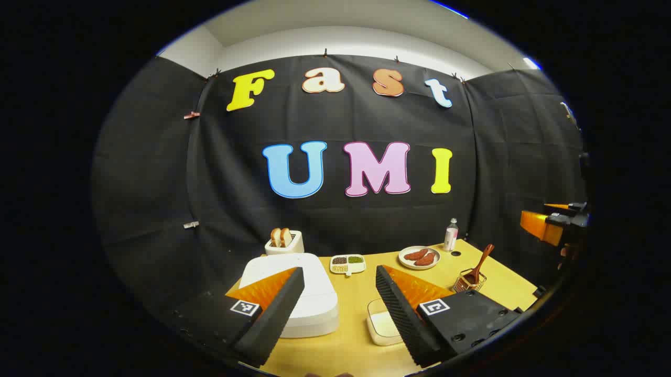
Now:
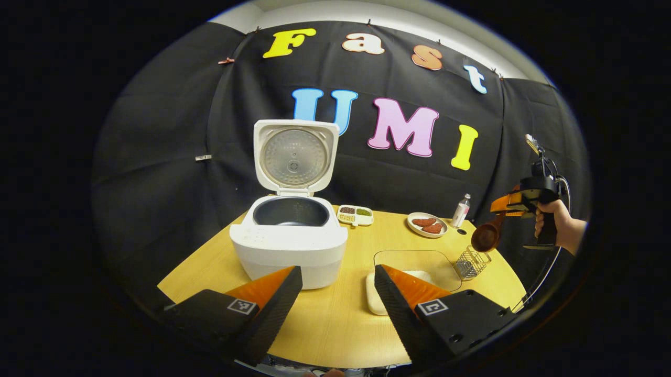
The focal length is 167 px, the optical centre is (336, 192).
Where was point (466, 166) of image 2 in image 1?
[447, 189]
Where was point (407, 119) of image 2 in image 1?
[379, 159]
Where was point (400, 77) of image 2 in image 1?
[364, 113]
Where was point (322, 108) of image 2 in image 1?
[294, 165]
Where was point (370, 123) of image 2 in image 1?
[344, 172]
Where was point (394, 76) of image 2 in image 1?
[358, 113]
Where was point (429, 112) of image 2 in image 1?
[399, 146]
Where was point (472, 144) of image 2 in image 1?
[448, 165]
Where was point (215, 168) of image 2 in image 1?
[205, 234]
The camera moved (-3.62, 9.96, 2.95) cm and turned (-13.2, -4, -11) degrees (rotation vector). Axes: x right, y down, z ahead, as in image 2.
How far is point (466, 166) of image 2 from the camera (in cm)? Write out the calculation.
Same point in image 1: (447, 189)
Lens distortion: too large to triangulate
Depth ≈ 76.7 cm
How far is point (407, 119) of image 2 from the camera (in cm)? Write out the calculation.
Same point in image 1: (379, 159)
Lens distortion: too large to triangulate
Depth ≈ 71.1 cm
